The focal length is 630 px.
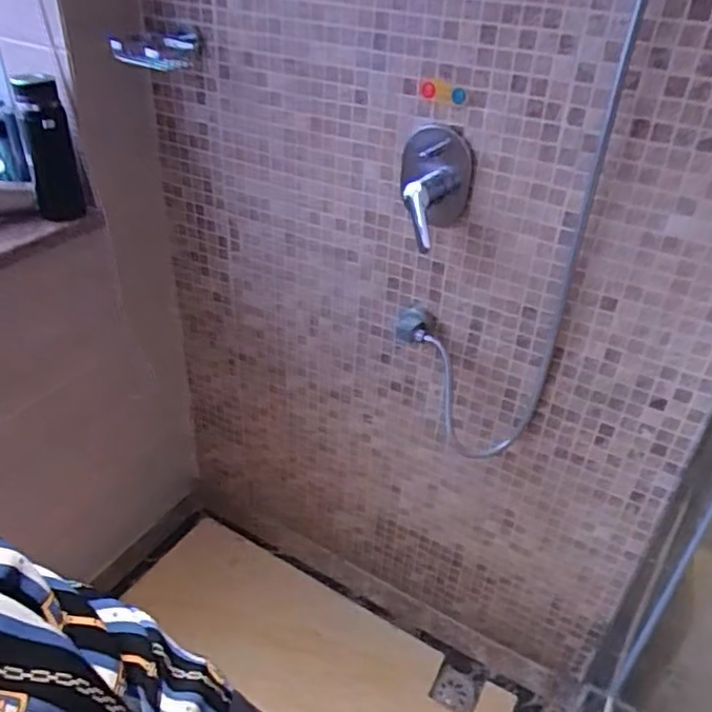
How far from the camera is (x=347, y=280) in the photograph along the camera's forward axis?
1158mm

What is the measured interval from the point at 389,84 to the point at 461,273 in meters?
0.32

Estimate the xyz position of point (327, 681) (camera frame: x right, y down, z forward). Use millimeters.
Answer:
(-61, 683, 1320)

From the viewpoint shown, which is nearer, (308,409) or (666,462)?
(666,462)

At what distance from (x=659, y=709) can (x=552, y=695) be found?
21.4cm

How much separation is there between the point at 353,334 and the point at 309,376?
16.7 centimetres

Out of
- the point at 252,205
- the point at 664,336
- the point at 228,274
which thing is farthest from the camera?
the point at 228,274

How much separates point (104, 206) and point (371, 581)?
1.06 meters

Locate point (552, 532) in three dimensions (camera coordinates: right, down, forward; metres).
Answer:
(0.378, 0.340, 1.212)

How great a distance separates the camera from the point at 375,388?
1269mm

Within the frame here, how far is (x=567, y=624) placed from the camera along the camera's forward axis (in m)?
1.29

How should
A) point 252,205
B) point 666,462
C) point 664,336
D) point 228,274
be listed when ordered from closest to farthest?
point 664,336 < point 666,462 < point 252,205 < point 228,274

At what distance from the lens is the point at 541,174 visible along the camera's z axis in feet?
2.98

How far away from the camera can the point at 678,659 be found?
116.2cm

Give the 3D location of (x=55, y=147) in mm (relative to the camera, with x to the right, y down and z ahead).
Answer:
(-467, -323, 978)

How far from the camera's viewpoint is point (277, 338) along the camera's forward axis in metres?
1.31

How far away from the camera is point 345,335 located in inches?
48.63

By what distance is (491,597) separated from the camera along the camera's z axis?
137.7 centimetres

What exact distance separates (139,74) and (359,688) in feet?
4.01

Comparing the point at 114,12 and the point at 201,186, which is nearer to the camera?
the point at 114,12

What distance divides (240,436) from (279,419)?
0.15m

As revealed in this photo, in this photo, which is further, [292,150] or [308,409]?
[308,409]

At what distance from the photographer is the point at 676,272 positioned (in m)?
0.87
